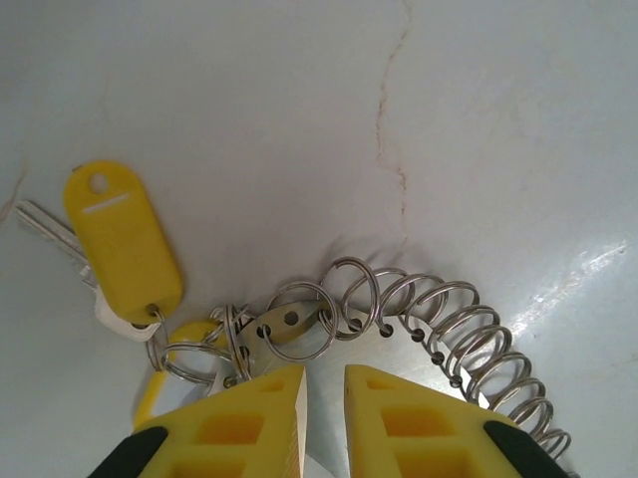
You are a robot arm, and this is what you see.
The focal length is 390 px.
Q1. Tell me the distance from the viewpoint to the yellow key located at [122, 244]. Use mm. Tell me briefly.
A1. 110 millimetres from the camera.

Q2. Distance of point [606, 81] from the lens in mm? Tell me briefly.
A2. Estimated at 111 millimetres.

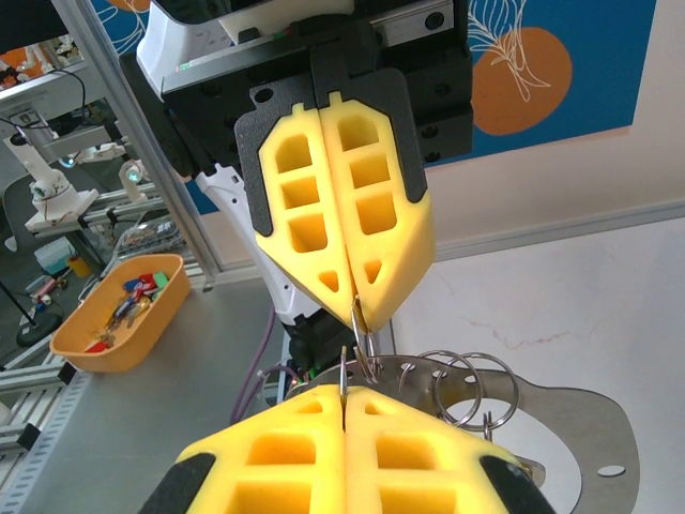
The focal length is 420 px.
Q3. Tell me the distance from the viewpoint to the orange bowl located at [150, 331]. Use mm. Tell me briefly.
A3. 703 millimetres from the camera.

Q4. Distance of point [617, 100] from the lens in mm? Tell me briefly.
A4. Estimated at 666 millimetres.

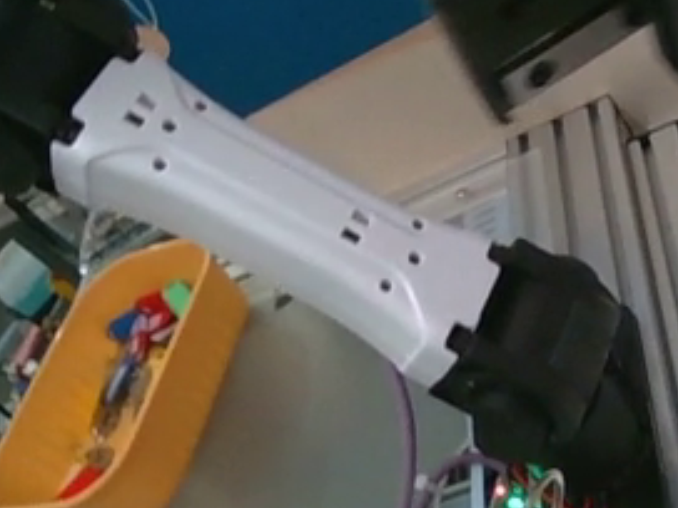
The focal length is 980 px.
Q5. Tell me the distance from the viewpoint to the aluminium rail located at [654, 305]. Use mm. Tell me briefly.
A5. 574 millimetres from the camera.

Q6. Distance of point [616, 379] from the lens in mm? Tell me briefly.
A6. Estimated at 465 millimetres.

